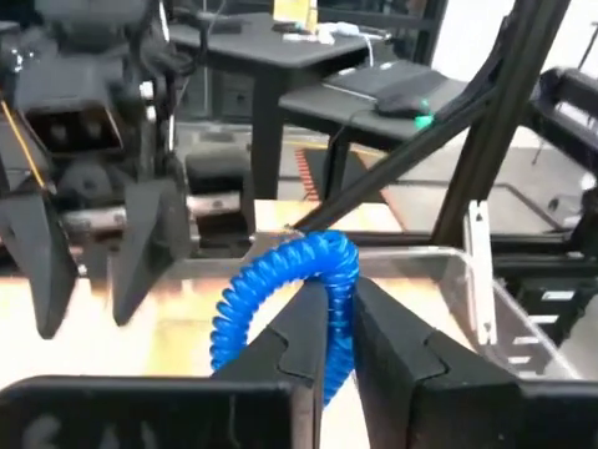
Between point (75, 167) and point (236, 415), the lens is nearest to point (236, 415).
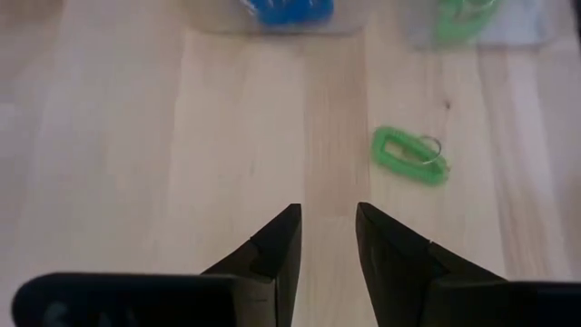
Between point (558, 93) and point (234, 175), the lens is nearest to point (234, 175).
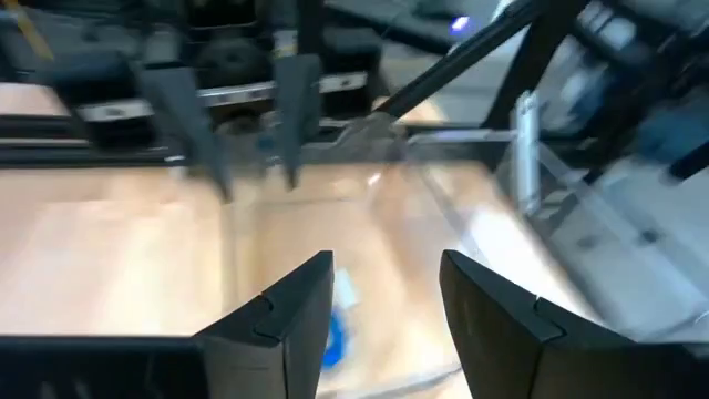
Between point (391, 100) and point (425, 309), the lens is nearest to point (425, 309).
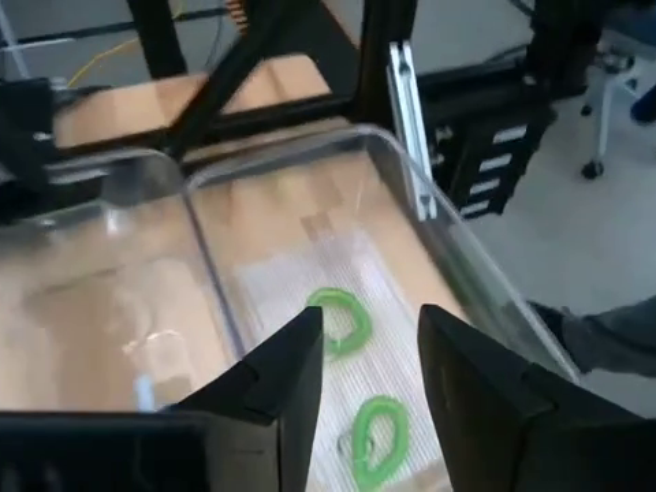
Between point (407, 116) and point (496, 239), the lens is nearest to point (407, 116).
